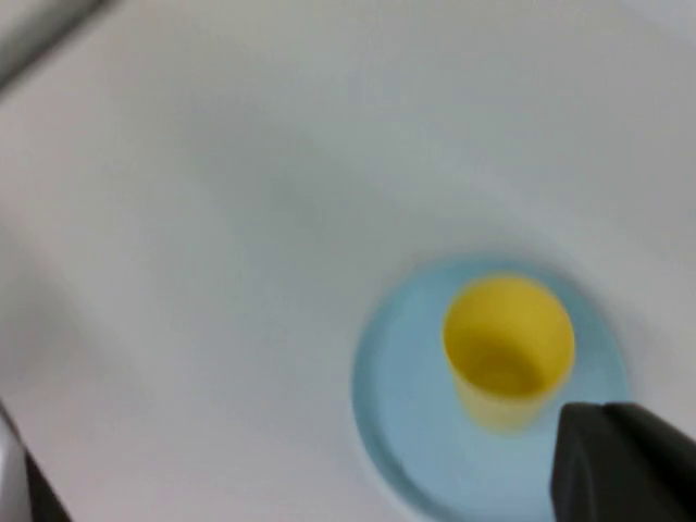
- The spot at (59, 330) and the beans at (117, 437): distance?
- no beans in this image
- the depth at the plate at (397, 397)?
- 45.7 cm
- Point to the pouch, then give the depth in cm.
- not in view
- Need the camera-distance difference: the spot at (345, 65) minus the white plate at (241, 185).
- white plate not found
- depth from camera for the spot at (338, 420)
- 45.5 cm
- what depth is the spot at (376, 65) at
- 59.5 cm
